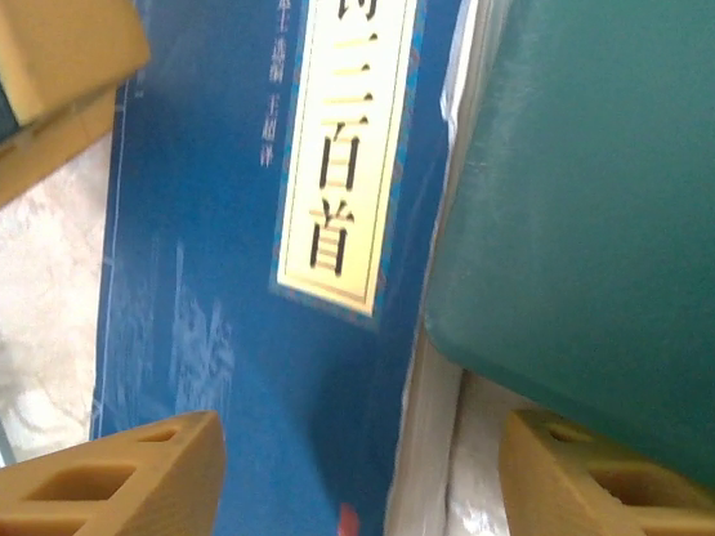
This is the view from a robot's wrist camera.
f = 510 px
**Question:** Which one is closer to the lens, pixel (321, 260) or the book seen at (209, 269), in this image? Answer in a sentence.
**Answer:** It's pixel (321, 260).

**Question:** Which one is closer to the lens, pixel (88, 19) or pixel (633, 236), in this image? Answer in a sentence.
**Answer:** It's pixel (633, 236).

**Question:** Which one is closer to the lens, pixel (326, 469) or the green notebook seen at (620, 192), in this image? Answer in a sentence.
**Answer:** It's the green notebook seen at (620, 192).

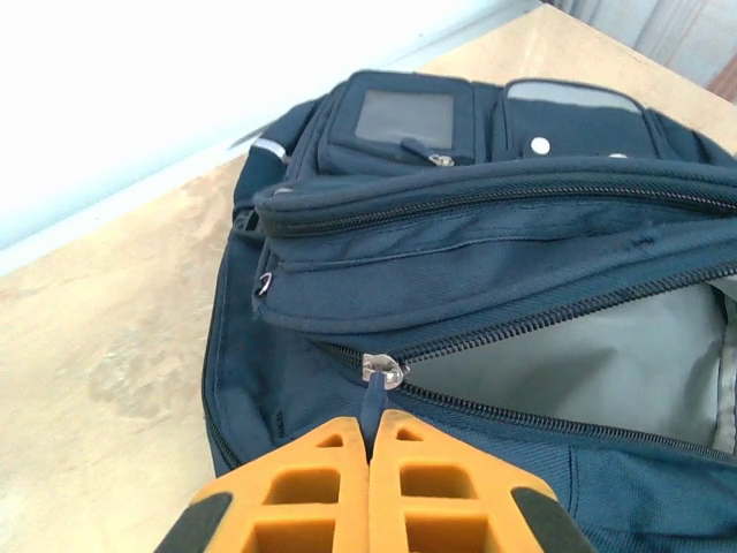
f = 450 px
**Question:** Which one is closer to the lens, pixel (98, 125) or pixel (447, 454), in this image? Answer in a sentence.
**Answer:** It's pixel (447, 454).

**Question:** Which one is closer to the lens, pixel (205, 466) or pixel (25, 173), in this image? Answer in a sentence.
**Answer:** It's pixel (205, 466).

**Question:** Which one is closer to the lens, pixel (145, 51) or pixel (36, 356), in this image? Answer in a sentence.
**Answer:** It's pixel (36, 356).

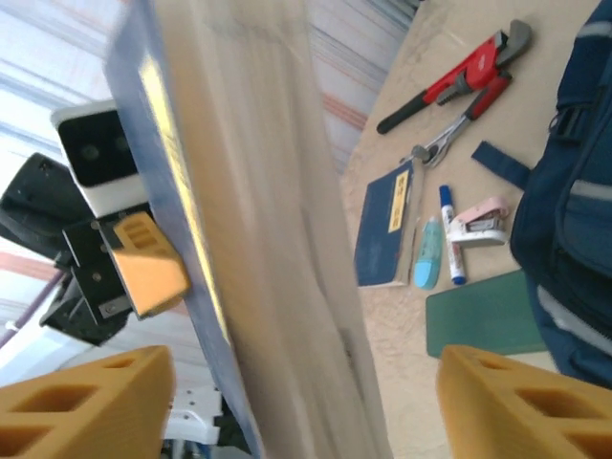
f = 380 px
**Question:** Which one is closer to the lens, the marker seen at (447, 234) or the green notebook seen at (487, 310), in this image? Answer in a sentence.
**Answer:** It's the green notebook.

**Question:** Which one is closer to the lens, pixel (502, 374) or the light-blue correction tape seen at (427, 253), in this image? Answer in a sentence.
**Answer:** It's pixel (502, 374).

**Question:** Which one is closer to the lens, the small blue book seen at (382, 229) or pixel (81, 355), in this image? Answer in a sentence.
**Answer:** It's pixel (81, 355).

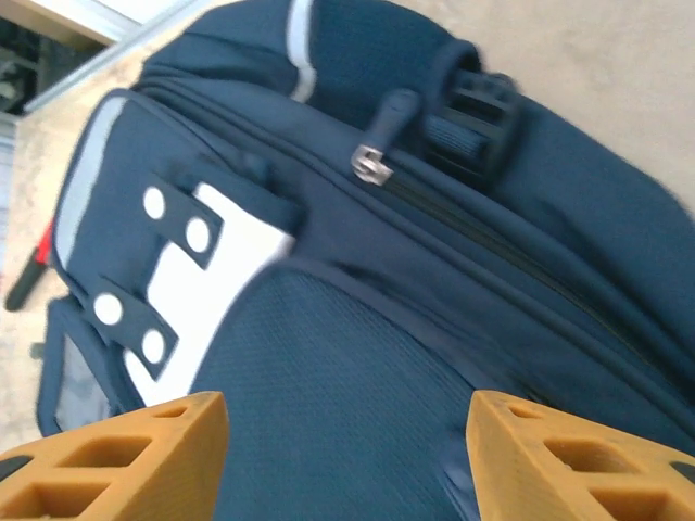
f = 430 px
**Question:** Which one is closer to the lens, pixel (602, 455) or pixel (102, 249), in this image? Answer in a sentence.
**Answer:** It's pixel (602, 455).

**Question:** Which one is closer to the lens, pixel (594, 445) or pixel (353, 306), in this image? Answer in a sentence.
**Answer:** It's pixel (594, 445).

**Question:** Which one is closer to the lens, pixel (181, 124) or pixel (23, 148), in this image? Answer in a sentence.
**Answer:** It's pixel (181, 124).

